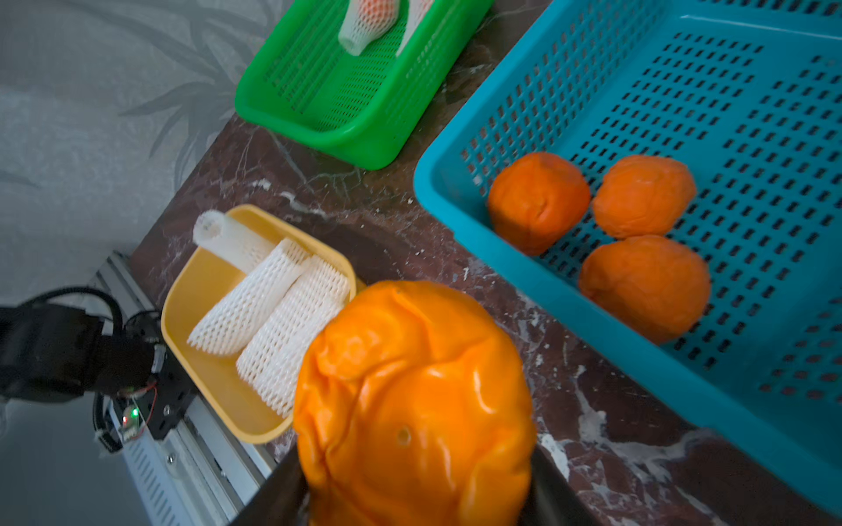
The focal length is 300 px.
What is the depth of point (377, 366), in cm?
7.1
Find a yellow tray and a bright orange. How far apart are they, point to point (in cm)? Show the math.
Yellow tray: at (208, 278), depth ≈ 36.8 cm
Bright orange: at (413, 424), depth ≈ 6.7 cm
Offset in the image plane ≈ 25.2 cm
Depth offset = 36.8 - 6.7 = 30.1 cm
Distance = √(offset in the image plane² + depth offset²) = √(25.2² + 30.1²) = 39.3 cm
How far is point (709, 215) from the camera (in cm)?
22.5
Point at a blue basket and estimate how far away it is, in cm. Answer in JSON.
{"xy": [708, 83], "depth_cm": 25.9}
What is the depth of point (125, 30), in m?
0.487
